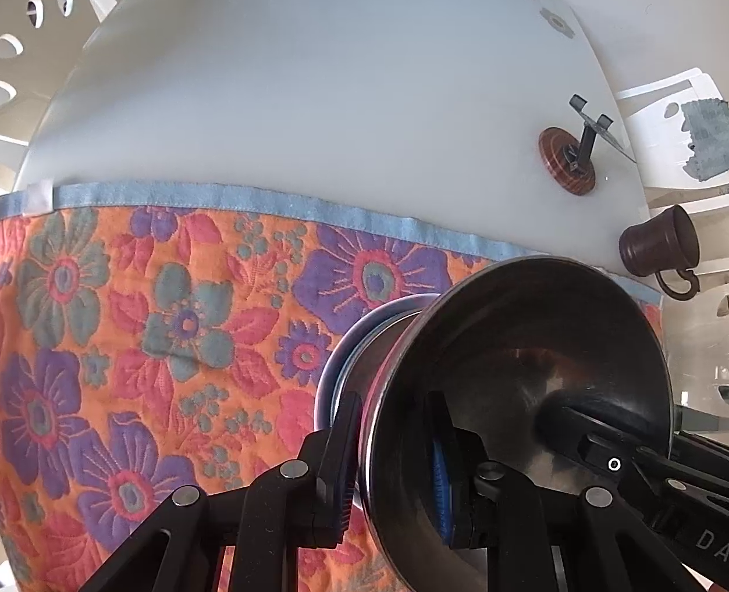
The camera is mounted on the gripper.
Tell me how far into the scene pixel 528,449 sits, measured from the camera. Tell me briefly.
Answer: I'd estimate 0.137 meters.
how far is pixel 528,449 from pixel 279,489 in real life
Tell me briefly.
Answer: Close to 0.116 meters.
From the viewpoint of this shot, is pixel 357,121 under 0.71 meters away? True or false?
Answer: true
